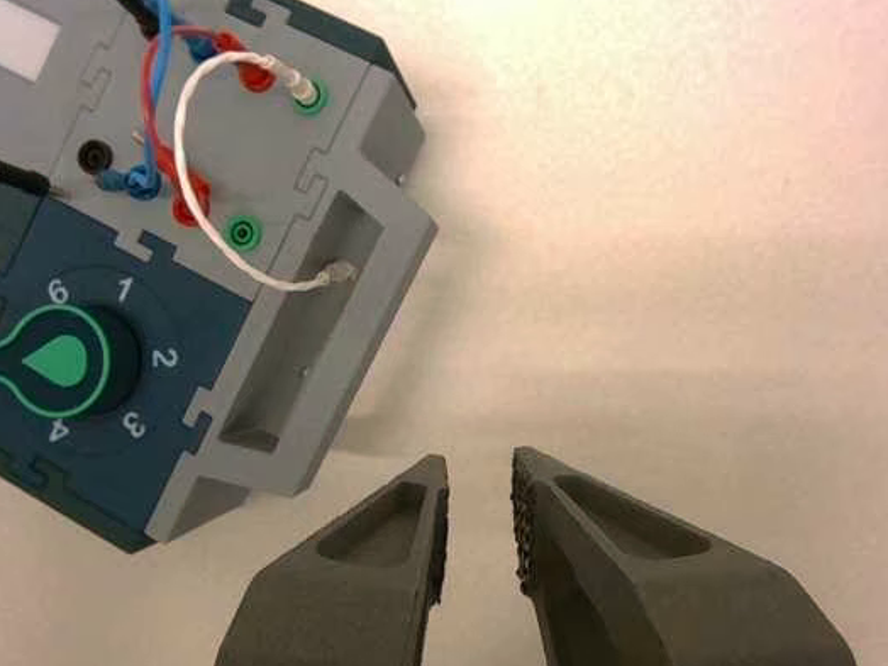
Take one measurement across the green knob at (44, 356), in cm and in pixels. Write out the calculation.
Real size ≈ 4.0 cm
Endpoints: (44, 307), (44, 417)
Size in the image = 417 - 307 = 110 px
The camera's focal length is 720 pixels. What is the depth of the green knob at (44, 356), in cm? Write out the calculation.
Distance from the camera = focal length · real size / size in the image = 720 · 4.0 / 110 = 26.2 cm
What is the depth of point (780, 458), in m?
0.326
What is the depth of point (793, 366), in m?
0.326
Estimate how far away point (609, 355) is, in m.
0.338
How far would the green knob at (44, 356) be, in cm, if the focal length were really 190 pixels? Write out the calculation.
Distance from the camera = focal length · real size / size in the image = 190 · 4.0 / 110 = 6.9 cm
